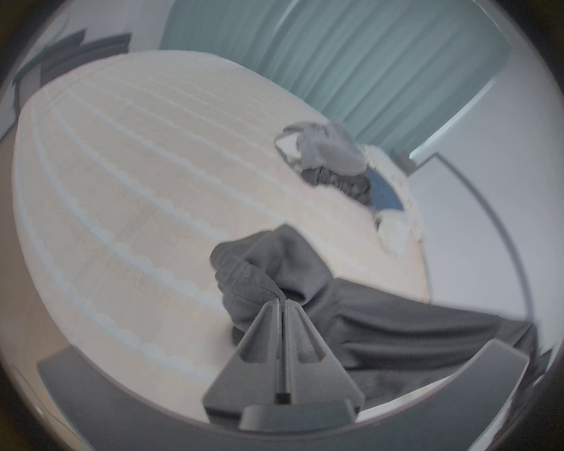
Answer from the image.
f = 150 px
How much further from the lens than point (159, 239) is point (253, 222)? Tell me briefly.
My estimate is 78 mm.
Please tell me the depth of point (381, 105) as seen from the camera. Tell me briefly.
It's 978 mm away.
Please tell me the depth of point (260, 161) as seen from the camera. Tell me briefly.
302 mm or so.
Judging from the image, how far is point (253, 222) from point (381, 105)? Tell me briefly.
That's roughly 1597 mm.
Determine whether point (188, 119) is positioned farther from the camera than point (411, 138).
No.
dist point (260, 161) to point (159, 239)? Tell me briefly.
Close to 237 mm.
